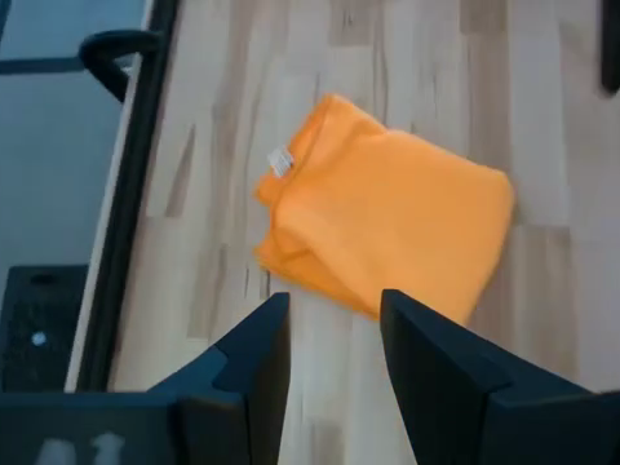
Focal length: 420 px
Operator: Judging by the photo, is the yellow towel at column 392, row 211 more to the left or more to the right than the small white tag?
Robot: right
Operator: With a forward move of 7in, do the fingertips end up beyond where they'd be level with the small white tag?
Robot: no
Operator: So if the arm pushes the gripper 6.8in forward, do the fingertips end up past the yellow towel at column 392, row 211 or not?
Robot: no
